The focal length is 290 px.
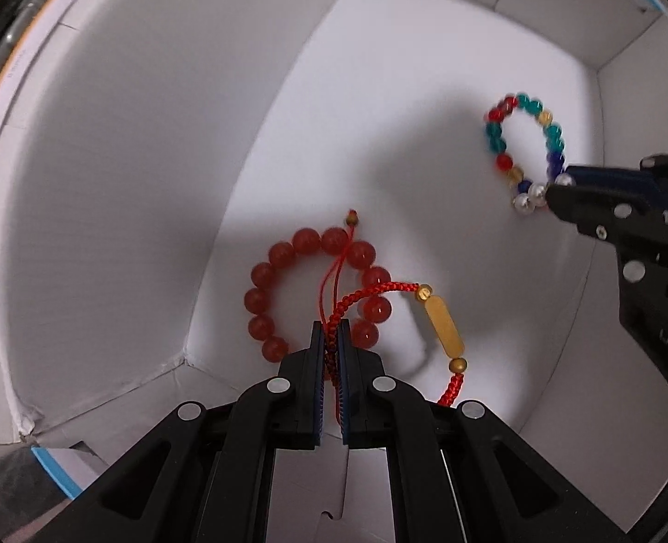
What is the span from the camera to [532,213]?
0.131m

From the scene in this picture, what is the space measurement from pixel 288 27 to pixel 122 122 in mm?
112

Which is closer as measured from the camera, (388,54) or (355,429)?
(355,429)

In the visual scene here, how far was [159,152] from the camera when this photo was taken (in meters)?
0.086

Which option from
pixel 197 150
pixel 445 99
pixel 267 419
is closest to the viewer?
pixel 267 419

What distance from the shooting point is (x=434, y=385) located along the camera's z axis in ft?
0.462

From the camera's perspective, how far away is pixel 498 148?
4.98 inches

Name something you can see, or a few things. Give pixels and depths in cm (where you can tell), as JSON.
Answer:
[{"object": "multicoloured bead bracelet", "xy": [493, 133]}, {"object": "red bead bracelet", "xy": [267, 283]}, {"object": "red cord bracelet", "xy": [443, 325]}, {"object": "white box", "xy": [114, 154], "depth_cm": 6.7}]

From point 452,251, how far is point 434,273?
0.015 m

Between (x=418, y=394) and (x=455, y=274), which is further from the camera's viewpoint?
(x=455, y=274)

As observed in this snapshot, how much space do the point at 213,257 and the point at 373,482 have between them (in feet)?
0.491

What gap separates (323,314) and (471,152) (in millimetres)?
119

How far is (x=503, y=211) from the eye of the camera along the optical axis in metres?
0.133

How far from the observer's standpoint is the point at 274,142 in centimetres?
14.6

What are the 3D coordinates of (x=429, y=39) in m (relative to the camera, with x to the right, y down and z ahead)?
(0.064, -0.151, 0.133)

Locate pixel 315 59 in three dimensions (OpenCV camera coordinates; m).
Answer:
(-0.011, -0.132, 0.142)

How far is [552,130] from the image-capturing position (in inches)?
4.75

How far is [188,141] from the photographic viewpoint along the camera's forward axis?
0.099 meters
